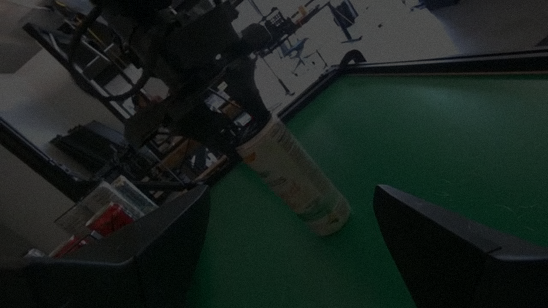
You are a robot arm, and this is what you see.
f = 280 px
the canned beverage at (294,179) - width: 2.1 inches.
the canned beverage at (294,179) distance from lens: 11.7 inches.
